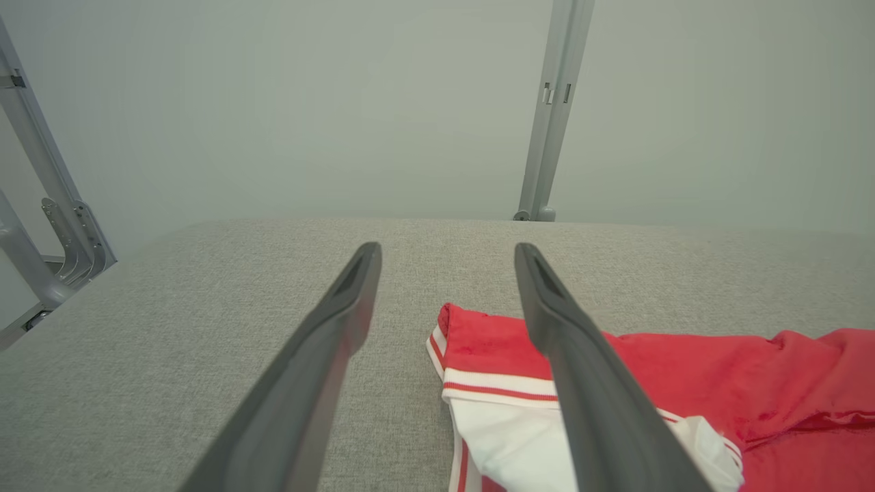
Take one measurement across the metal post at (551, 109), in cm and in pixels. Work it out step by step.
Actual size ≈ 7.0 cm
Opposite edges: (535, 106), (569, 113)
Apparent size = √((569 - 535)² + (113 - 106)²) = 35 px
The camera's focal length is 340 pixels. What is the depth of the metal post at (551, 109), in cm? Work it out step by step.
Distance from the camera = focal length × actual size / apparent size = 340 × 7.0 / 35 = 68.0 cm
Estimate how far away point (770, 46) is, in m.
0.600
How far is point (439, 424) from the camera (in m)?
0.195
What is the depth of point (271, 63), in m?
0.590
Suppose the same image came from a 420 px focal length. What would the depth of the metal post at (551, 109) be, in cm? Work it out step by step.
Distance from the camera = focal length × actual size / apparent size = 420 × 7.0 / 35 = 84.0 cm
